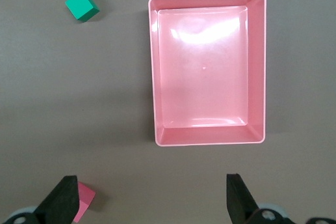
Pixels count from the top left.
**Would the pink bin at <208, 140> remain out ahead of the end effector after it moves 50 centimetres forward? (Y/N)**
N

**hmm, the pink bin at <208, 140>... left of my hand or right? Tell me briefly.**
With respect to the fingers, the pink bin at <208, 140> is located on the right.

